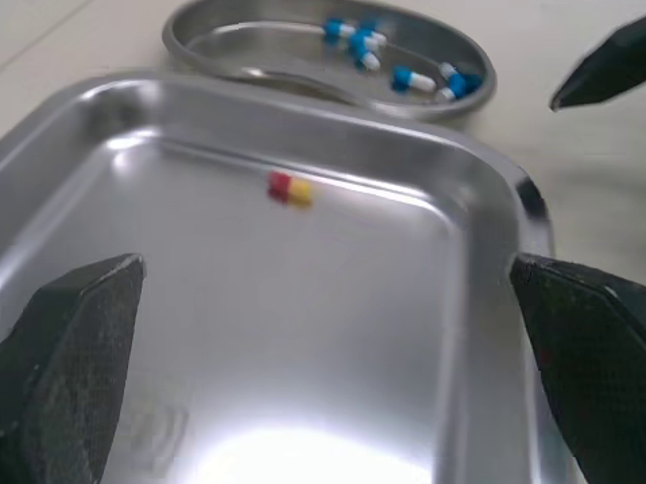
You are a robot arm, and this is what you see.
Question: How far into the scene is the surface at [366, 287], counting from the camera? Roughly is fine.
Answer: 8 inches

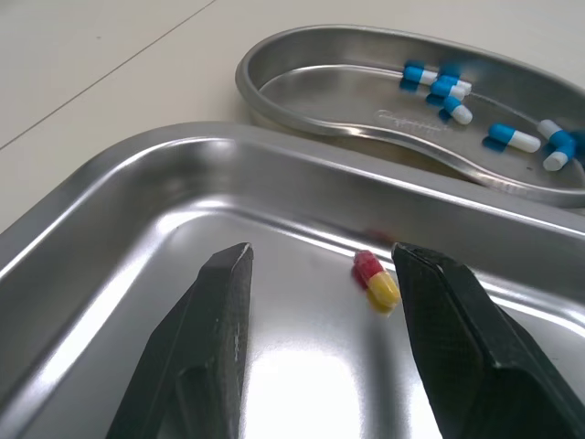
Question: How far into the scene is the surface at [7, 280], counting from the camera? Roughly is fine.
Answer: 4 inches

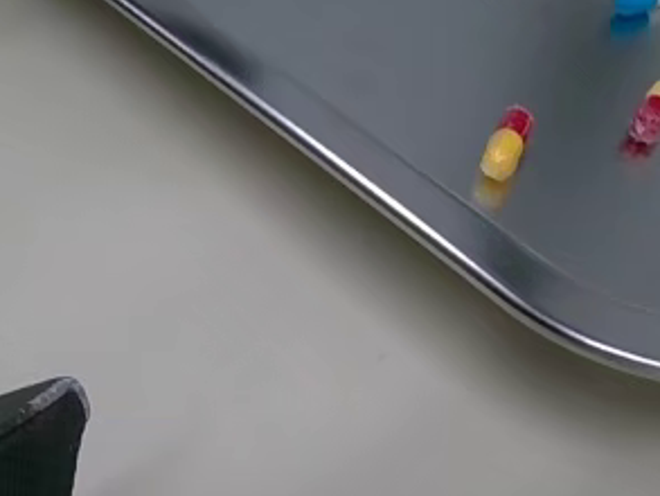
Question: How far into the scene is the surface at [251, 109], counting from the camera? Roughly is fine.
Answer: 7 inches

